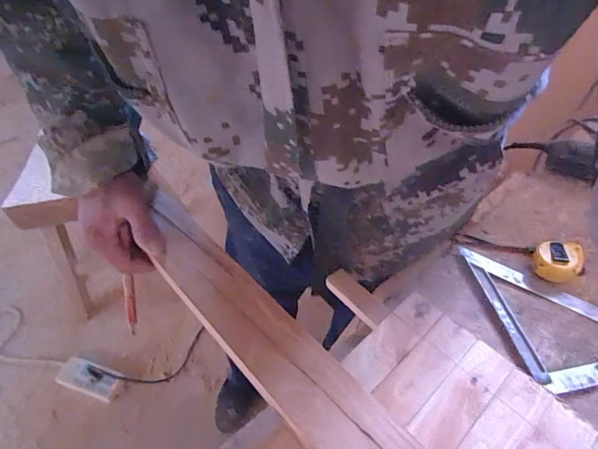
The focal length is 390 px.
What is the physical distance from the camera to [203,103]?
0.775 feet

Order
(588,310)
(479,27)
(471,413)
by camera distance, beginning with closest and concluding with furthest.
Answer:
1. (479,27)
2. (471,413)
3. (588,310)

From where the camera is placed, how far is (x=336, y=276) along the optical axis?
511 mm

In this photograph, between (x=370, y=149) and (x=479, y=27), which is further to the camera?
(x=370, y=149)

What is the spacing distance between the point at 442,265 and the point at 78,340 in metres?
1.16

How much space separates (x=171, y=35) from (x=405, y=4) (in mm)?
121

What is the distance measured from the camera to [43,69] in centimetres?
38.9

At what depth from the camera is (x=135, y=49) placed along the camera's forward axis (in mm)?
213

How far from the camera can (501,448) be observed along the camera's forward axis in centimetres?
31.0

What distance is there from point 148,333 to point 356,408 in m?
1.07

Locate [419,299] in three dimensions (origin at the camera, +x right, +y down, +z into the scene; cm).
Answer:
(13.2, 8.2, 41.5)

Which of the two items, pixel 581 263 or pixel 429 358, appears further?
pixel 581 263

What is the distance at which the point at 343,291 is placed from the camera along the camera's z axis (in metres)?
0.50

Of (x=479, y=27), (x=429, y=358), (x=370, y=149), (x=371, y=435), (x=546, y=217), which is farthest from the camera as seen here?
(x=546, y=217)

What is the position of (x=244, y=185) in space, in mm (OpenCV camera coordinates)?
(-72, -52, 525)

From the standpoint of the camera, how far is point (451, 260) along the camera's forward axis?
21.45 inches

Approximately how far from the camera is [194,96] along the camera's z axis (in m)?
0.23

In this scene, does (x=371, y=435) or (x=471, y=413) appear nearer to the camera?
(x=371, y=435)

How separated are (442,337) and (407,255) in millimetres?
150

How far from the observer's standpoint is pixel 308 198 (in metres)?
0.39

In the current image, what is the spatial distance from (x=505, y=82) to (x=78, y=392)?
1301mm

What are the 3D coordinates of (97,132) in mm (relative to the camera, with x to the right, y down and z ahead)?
(-200, -92, 406)

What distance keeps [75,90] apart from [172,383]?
0.95m
